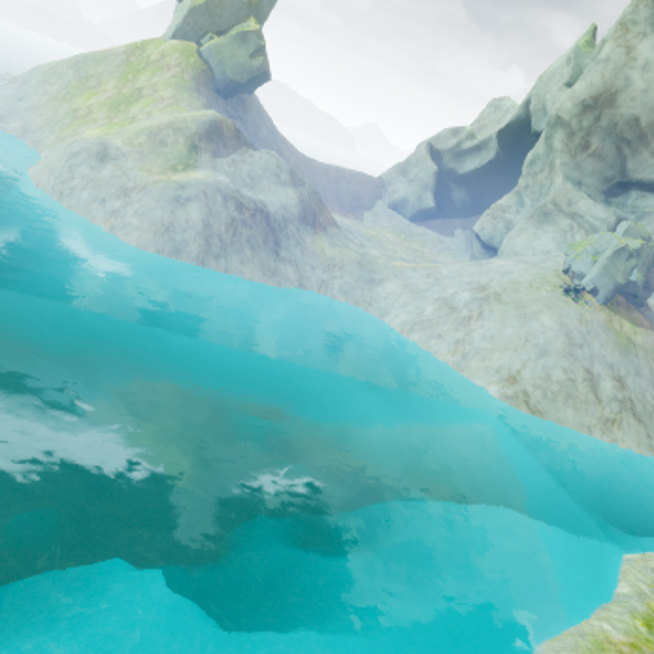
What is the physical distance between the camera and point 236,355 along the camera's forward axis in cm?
3531

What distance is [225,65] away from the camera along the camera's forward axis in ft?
203

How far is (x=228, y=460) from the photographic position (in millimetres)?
29226

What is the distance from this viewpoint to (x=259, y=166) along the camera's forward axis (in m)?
49.5

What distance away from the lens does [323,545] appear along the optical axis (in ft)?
79.4

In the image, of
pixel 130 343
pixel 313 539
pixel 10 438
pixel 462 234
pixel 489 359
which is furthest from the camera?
pixel 462 234

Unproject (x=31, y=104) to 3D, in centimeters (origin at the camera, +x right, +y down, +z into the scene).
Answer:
(-2896, -2128, 5976)

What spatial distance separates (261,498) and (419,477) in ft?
32.3

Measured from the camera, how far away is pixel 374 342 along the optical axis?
42.9 meters

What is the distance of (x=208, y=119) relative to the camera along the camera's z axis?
4846 centimetres

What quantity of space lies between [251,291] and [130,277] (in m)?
7.91

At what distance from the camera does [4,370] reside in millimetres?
29827

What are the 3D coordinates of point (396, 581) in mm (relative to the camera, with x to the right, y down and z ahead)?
(2374, 8806, 20062)

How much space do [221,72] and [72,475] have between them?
4689cm

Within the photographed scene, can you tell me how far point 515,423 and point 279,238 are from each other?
21.1 metres

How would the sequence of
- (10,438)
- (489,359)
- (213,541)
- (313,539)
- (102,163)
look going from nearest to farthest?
(213,541) → (313,539) → (10,438) → (489,359) → (102,163)

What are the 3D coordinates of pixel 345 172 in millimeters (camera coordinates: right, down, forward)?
(1850, -17609, 74262)

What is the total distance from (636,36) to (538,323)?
1049 inches

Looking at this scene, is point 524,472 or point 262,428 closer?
point 262,428

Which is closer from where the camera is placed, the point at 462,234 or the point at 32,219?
the point at 32,219

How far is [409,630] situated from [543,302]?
30.7 m

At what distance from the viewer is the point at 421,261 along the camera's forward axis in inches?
2356

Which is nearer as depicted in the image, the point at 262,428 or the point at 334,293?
the point at 262,428
